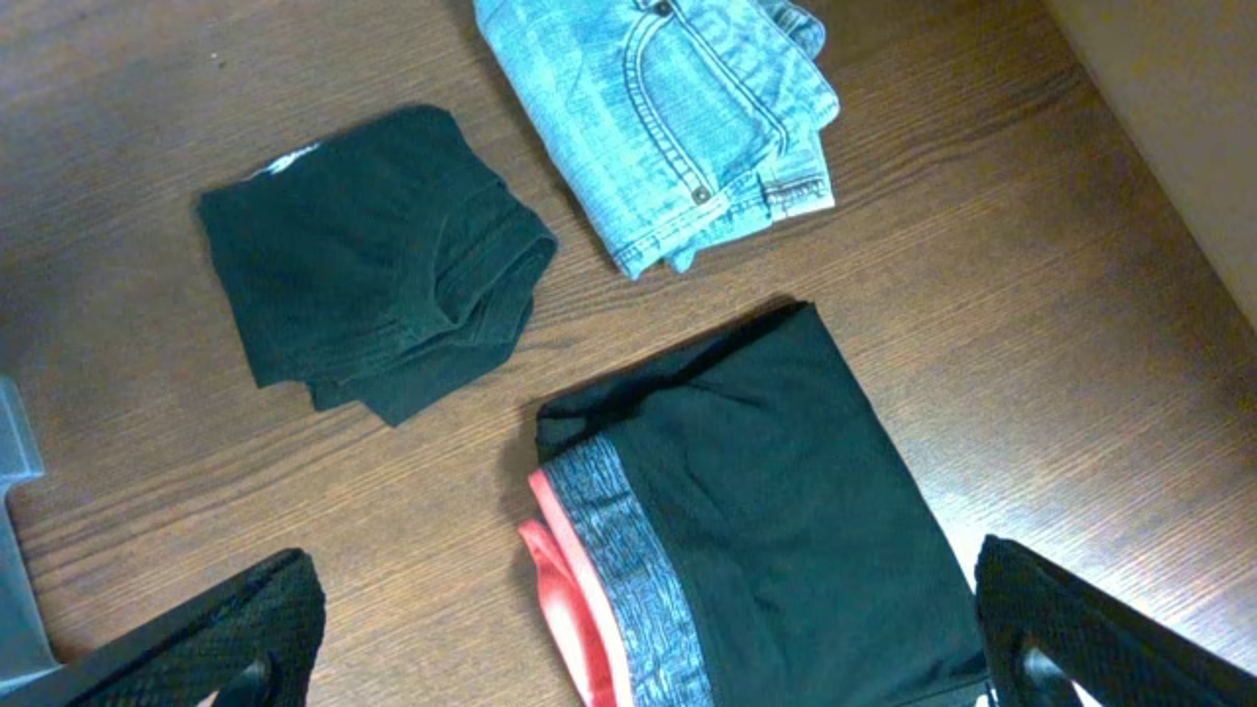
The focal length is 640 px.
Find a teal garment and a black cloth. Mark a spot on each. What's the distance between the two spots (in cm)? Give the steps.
Teal garment: pixel (382, 252), depth ≈ 33.7 cm
Black cloth: pixel (770, 480), depth ≈ 33.7 cm
Offset in the image plane ≈ 23.8 cm
Depth offset = 33.7 - 33.7 = 0.0 cm
Total distance = √(offset in the image plane² + depth offset²) = √(23.8² + 0.0²) = 23.8 cm
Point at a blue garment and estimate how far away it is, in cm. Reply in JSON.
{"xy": [678, 99], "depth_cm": 35.0}
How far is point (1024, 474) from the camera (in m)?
0.36
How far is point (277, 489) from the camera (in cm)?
34.5
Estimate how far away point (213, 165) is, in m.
0.38
